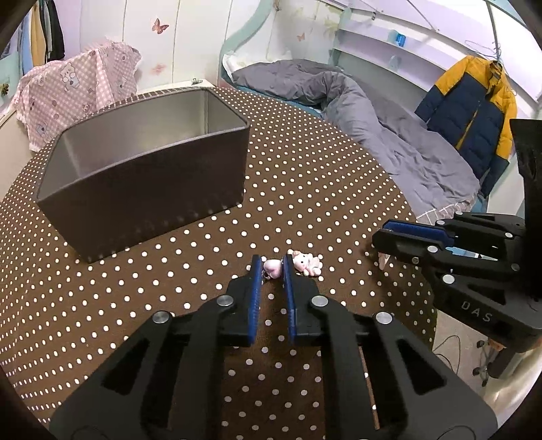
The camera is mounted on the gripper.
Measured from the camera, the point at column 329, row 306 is 72 mm away.
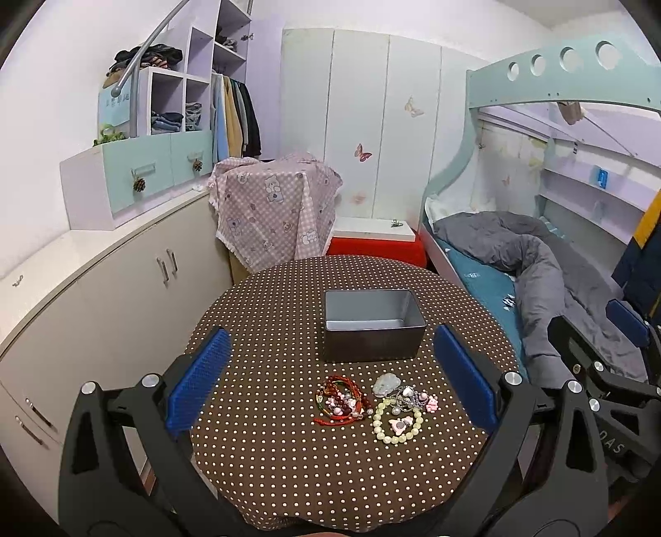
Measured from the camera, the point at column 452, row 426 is 228 mm away.
